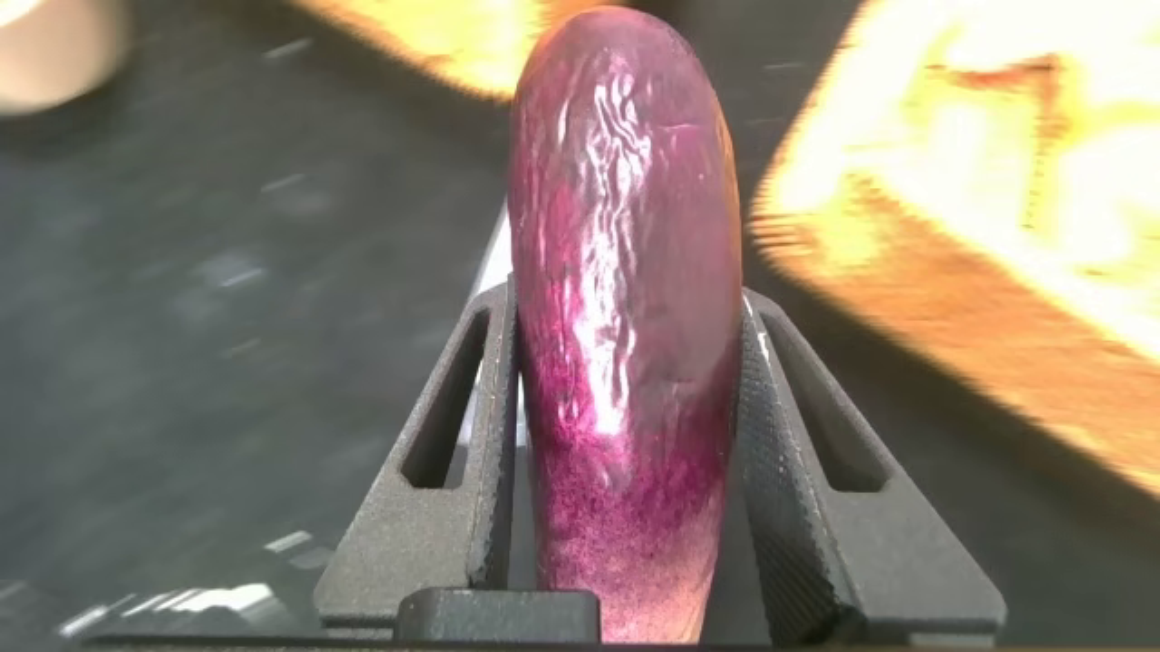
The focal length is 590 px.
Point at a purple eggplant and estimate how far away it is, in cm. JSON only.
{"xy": [624, 310], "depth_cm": 9.6}
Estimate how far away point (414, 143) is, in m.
0.219
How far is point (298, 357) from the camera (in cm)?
19.6
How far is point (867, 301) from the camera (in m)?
0.214
